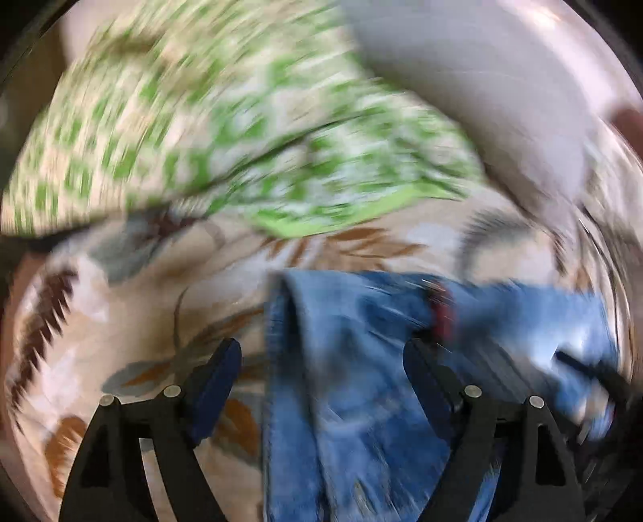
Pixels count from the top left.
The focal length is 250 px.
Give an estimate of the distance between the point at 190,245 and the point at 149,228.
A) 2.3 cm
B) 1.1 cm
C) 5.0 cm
C)
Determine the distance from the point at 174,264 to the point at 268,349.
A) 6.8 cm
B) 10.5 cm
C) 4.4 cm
B)
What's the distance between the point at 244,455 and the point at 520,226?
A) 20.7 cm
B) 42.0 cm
B)
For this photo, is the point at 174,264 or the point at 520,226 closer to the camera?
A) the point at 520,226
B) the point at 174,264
B)
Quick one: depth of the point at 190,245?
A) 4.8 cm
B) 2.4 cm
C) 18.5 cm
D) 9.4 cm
C)
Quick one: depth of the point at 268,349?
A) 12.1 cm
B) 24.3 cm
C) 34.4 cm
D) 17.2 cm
D)
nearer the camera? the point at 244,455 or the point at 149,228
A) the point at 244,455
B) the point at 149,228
A)
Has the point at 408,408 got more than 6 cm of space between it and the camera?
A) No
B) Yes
B)
